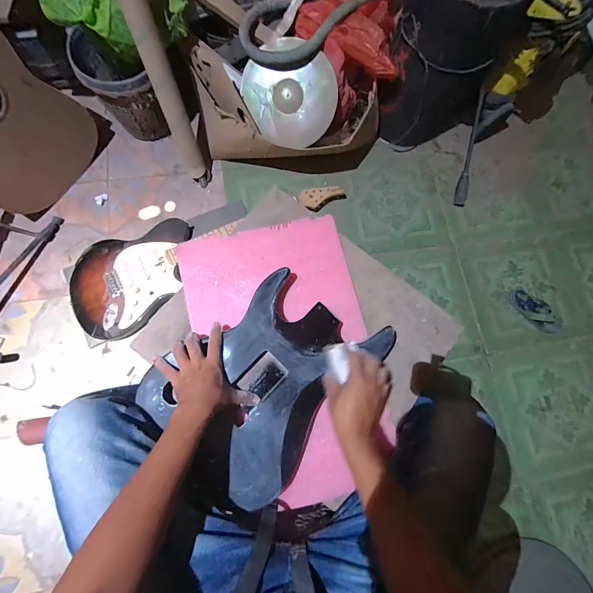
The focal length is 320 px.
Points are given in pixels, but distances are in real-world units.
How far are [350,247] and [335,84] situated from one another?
0.579 metres

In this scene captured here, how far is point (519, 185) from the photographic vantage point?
1.216 meters

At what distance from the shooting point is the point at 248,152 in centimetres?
105.7

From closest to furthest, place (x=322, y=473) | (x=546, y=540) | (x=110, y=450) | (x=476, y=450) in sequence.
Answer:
(x=110, y=450) → (x=476, y=450) → (x=322, y=473) → (x=546, y=540)

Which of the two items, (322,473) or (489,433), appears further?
(322,473)

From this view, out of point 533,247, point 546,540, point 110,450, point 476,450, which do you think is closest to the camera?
point 110,450

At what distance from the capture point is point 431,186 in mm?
1207

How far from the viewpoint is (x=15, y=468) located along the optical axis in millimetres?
900

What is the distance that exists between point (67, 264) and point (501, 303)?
4.816 ft

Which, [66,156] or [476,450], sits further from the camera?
[66,156]

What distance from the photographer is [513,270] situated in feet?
3.792

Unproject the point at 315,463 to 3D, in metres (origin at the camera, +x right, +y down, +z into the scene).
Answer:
(0.036, 0.312, 0.595)

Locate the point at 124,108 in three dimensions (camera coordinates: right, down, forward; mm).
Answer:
(-543, -593, 1006)

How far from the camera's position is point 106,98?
96.3cm

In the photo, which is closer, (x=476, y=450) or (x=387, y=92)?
(x=476, y=450)

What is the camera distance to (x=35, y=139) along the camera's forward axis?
0.908 metres

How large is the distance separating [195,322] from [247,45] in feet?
2.750

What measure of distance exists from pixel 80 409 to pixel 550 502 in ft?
4.244

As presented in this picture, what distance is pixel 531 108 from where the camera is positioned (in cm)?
126.2

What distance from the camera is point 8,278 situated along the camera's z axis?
1.003 m

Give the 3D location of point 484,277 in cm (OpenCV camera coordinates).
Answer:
(67.6, -6.7, 114.7)

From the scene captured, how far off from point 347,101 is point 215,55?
0.425 m

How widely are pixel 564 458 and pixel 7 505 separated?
166.1cm
